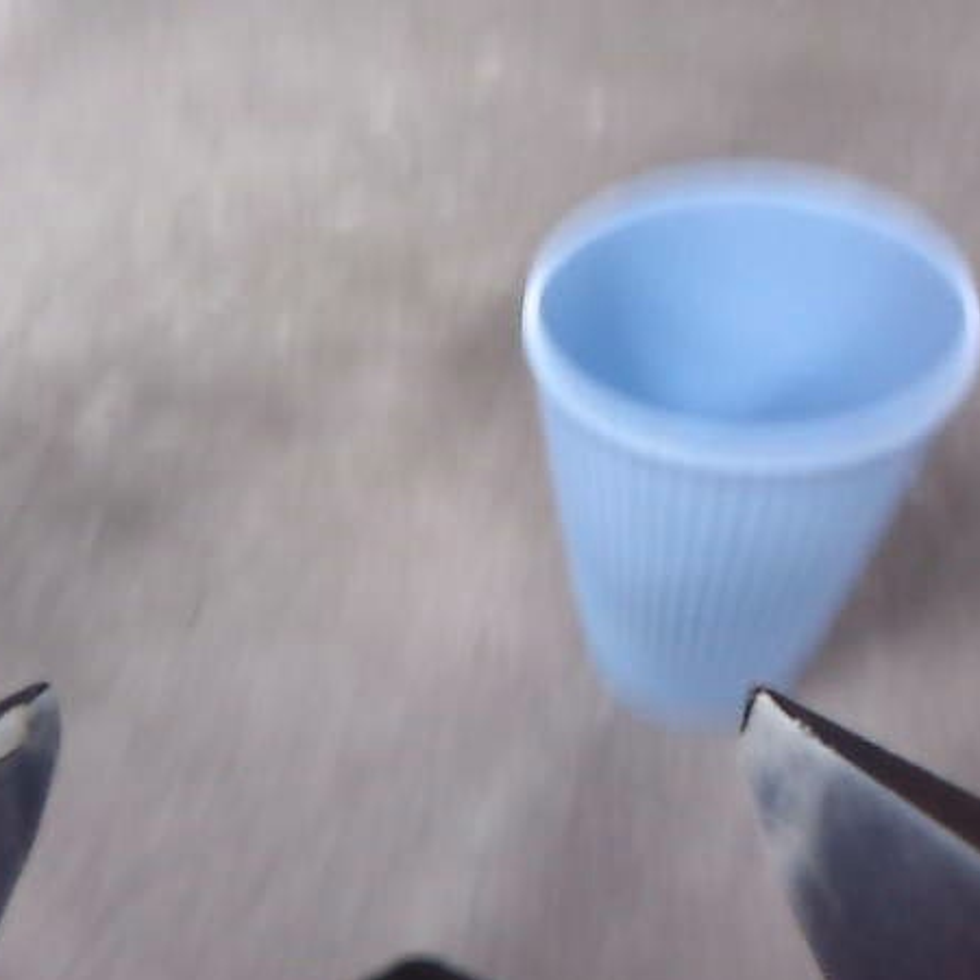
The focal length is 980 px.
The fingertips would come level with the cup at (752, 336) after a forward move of 114 millimetres.
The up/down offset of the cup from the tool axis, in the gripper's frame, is 29 millimetres up.
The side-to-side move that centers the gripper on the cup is 82 millimetres to the right.
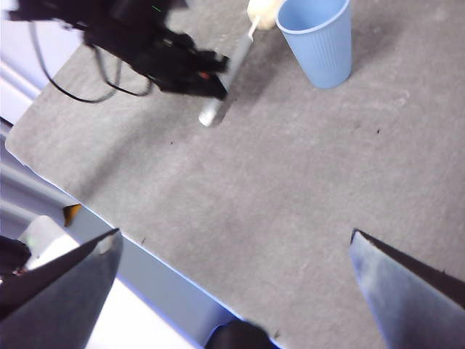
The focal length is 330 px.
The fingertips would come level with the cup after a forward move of 279 millimetres.
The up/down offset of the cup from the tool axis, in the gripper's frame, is 71 millimetres up.
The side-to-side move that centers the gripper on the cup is 96 millimetres to the right.
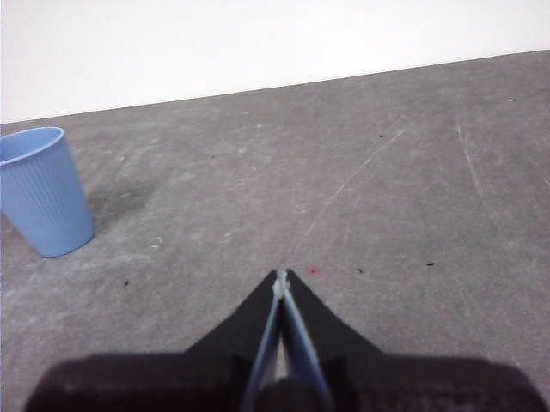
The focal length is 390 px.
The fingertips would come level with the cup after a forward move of 204 millimetres.
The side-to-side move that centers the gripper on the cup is 208 millimetres to the left.
